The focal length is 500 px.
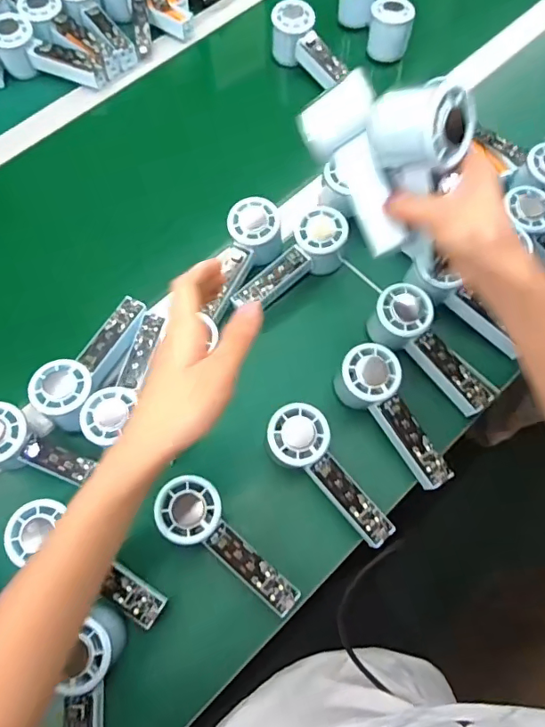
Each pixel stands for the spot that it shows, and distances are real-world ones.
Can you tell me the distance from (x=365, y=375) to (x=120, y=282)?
67.4cm

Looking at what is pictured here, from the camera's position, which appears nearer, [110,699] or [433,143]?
[433,143]

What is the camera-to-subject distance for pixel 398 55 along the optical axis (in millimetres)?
731

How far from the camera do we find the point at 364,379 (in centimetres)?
48.5

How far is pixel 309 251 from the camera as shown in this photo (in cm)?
54.5

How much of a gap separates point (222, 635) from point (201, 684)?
0.141 ft

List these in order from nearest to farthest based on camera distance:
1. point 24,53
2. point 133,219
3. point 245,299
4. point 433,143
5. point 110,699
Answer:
1. point 433,143
2. point 110,699
3. point 245,299
4. point 24,53
5. point 133,219

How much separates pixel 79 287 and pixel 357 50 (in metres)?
0.62

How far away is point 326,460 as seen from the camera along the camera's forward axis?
0.47m

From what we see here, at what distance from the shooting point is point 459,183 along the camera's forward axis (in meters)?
0.39

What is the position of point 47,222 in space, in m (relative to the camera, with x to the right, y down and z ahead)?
(-0.398, -0.250, 0.889)

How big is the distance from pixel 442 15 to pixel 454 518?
1.10 m

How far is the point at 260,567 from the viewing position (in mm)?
443

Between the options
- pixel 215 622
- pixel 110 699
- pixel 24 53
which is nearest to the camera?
pixel 110 699

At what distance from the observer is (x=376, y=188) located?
1.366 feet

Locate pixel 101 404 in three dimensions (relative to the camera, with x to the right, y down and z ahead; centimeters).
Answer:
(-16.4, 3.9, 48.0)

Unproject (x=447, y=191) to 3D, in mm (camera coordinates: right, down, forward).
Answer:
(135, -133, 387)

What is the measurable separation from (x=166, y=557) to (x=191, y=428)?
0.23 meters

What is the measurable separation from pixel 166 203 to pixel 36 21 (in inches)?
14.80

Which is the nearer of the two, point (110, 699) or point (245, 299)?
point (110, 699)

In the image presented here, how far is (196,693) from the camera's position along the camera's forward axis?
1.492 ft

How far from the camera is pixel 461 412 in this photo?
0.53 metres

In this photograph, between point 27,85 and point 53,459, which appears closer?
point 53,459
